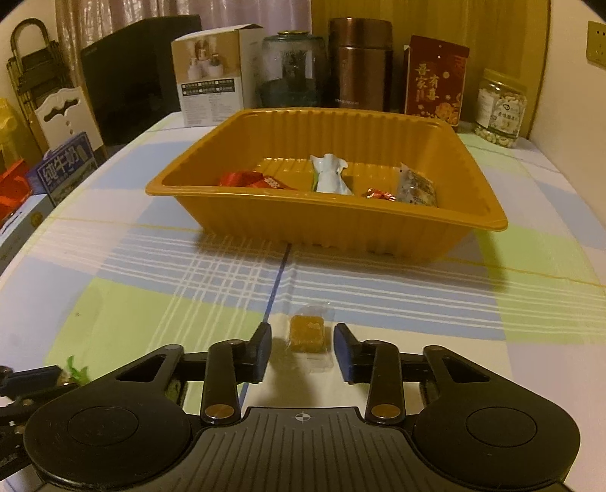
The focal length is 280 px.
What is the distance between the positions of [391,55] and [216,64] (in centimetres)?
29.4

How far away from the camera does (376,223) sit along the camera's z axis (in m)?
0.184

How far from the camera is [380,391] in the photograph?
0.065 metres

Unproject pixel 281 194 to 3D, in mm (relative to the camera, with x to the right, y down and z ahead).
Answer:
(-14, -43, 175)

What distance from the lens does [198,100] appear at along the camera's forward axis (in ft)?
1.404

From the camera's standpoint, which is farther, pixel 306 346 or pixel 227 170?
pixel 227 170

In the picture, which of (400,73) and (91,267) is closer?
(91,267)

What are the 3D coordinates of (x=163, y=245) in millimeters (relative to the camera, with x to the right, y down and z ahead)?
(-132, -16, 243)

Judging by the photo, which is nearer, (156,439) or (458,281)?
(156,439)

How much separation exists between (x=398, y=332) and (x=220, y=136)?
264 mm

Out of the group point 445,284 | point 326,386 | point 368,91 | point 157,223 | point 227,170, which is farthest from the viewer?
point 368,91

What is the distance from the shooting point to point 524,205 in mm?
274

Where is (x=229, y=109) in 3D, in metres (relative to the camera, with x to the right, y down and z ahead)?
(-0.131, -0.269, 0.435)

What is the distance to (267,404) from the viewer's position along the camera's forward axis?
0.147 m

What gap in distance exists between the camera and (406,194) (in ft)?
0.768

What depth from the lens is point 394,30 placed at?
1.246 ft

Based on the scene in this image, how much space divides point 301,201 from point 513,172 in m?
0.377

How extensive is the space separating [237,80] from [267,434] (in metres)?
0.493

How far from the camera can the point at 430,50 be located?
32.9 centimetres

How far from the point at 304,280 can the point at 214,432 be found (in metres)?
0.163

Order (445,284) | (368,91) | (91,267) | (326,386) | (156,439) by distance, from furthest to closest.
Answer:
(368,91) → (91,267) → (445,284) → (326,386) → (156,439)

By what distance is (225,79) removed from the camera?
15.45 inches
